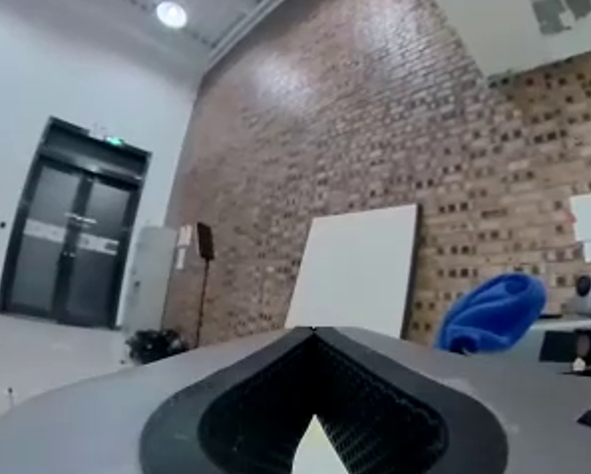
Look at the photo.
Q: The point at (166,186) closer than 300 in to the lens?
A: yes
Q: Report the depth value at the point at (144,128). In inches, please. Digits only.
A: 203.8
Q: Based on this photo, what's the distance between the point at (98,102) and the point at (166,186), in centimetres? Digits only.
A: 200.7
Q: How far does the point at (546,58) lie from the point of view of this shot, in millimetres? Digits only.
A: 1215
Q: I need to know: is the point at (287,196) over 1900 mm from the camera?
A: yes
